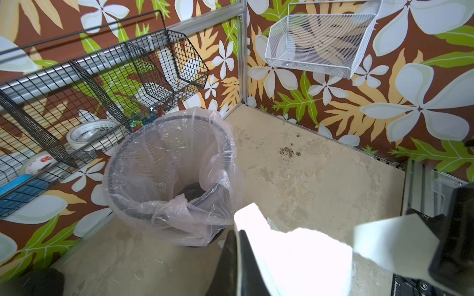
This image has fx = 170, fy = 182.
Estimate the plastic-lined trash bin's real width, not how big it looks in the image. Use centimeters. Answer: 22.0cm
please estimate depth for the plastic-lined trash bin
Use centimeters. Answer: 47.6cm
